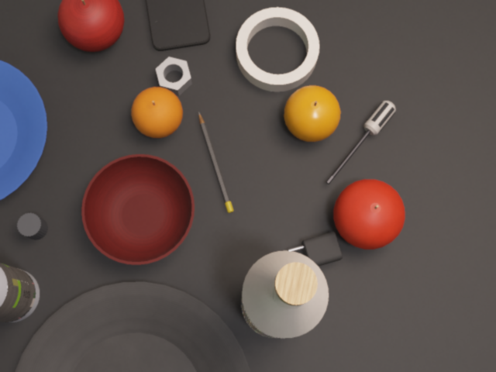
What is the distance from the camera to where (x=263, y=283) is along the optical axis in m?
0.55

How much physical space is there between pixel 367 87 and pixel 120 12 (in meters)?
0.31

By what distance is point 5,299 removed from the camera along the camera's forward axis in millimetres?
657

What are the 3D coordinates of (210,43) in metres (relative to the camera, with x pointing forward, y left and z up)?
(0.836, 0.047, 0.180)

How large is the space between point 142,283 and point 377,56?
40.2cm

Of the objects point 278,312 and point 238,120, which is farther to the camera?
point 238,120

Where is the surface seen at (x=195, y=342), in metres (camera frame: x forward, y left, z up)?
(0.745, 0.059, -0.175)

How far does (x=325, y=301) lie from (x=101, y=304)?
0.957 ft

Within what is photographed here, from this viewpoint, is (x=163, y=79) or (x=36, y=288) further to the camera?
(x=163, y=79)

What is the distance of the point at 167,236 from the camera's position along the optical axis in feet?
2.53

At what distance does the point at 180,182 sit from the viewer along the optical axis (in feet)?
2.51

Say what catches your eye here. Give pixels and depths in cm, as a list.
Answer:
- pencil [215, 165]: 79.3 cm
- screwdriver [371, 129]: 79.4 cm

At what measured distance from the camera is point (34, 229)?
75.1cm

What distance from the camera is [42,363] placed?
73.4cm

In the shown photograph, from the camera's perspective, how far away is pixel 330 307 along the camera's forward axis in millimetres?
765

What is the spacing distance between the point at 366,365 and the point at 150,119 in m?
0.37

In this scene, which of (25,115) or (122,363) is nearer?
(122,363)

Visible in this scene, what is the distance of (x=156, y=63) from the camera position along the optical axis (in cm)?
82.9
